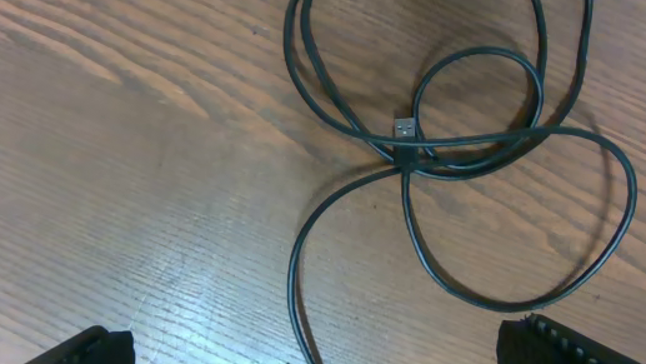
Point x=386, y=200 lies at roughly 26.9 cm from the camera.
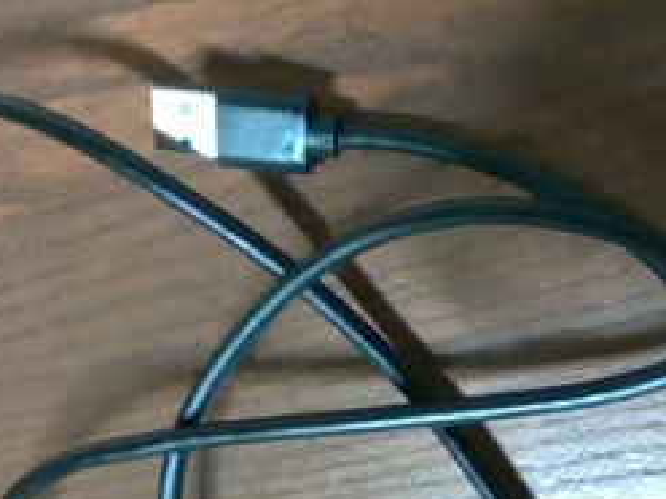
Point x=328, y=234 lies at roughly 17.0 cm from the camera.
